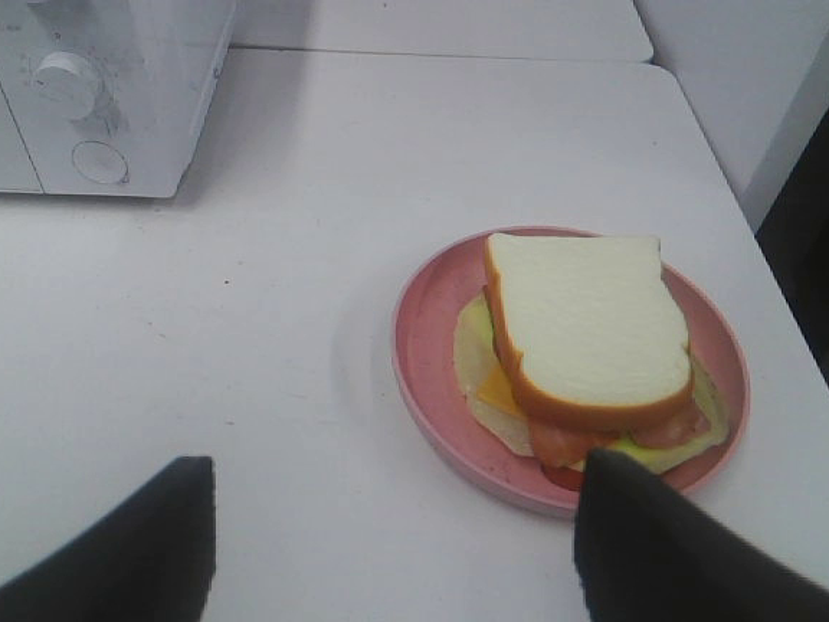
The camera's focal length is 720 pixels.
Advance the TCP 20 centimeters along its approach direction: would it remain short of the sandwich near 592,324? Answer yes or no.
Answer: Yes
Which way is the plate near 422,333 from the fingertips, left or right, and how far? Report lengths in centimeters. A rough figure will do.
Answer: From here, 2 centimeters right.
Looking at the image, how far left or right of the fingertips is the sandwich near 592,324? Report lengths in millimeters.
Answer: Just about 114 millimeters right.
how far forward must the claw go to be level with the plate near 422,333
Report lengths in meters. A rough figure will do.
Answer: The plate near 422,333: 0.32 meters.
